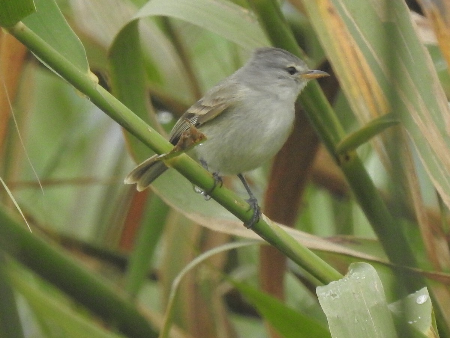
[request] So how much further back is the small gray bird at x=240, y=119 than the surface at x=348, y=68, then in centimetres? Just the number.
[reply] 7.2
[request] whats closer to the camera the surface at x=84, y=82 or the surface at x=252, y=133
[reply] surface at x=84, y=82
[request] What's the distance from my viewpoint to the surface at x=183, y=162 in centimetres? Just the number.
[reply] 29.4
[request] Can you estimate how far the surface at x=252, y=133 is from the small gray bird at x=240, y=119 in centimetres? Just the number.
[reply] 1.2
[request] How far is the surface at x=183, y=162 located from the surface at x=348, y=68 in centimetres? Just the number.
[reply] 9.7
